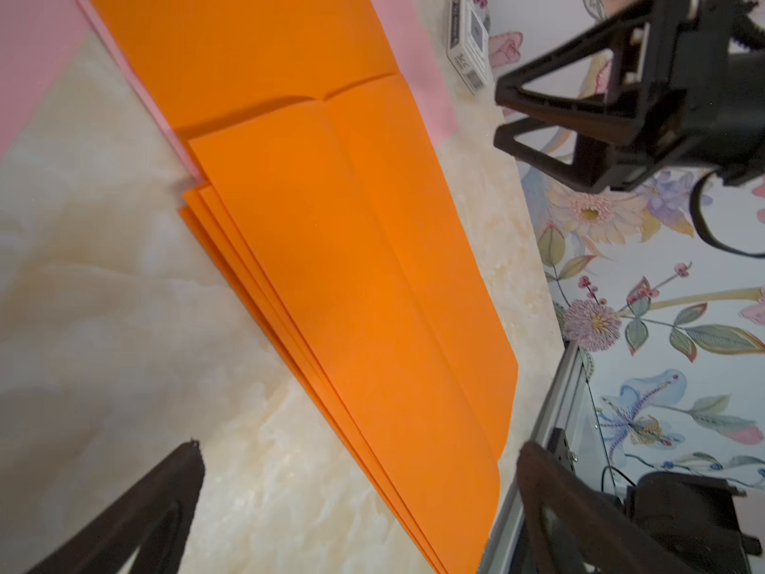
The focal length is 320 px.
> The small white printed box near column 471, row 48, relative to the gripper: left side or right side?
right
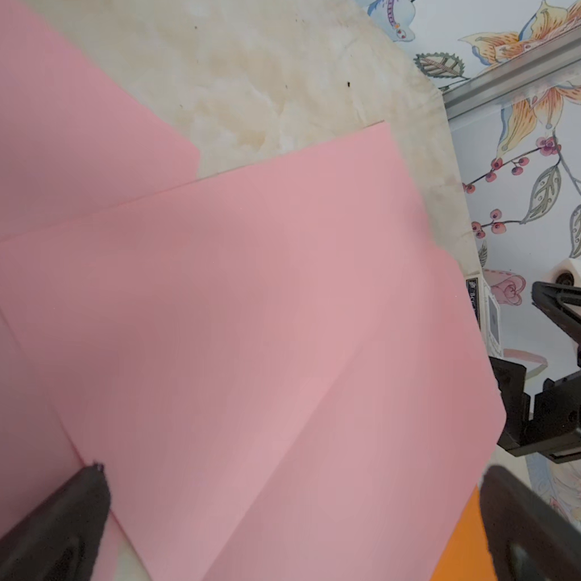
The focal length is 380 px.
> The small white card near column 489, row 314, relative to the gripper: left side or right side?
right
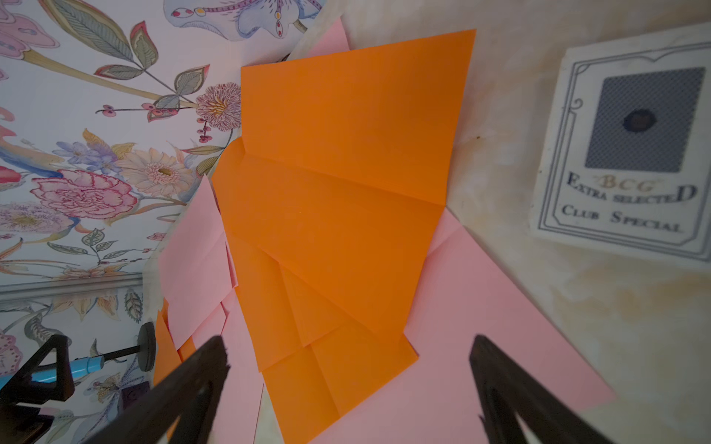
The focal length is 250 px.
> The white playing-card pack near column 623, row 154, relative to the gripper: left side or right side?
right
